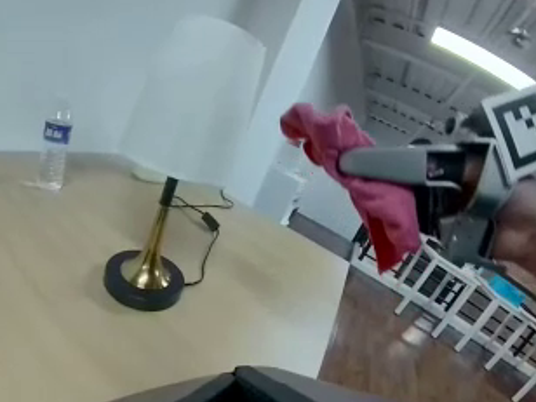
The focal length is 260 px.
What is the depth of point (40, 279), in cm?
33.6
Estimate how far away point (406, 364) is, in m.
1.876
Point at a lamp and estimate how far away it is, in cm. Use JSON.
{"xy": [188, 122], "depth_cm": 26.3}
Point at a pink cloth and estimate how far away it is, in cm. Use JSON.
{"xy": [387, 206], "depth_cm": 19.9}
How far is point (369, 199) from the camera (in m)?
0.209
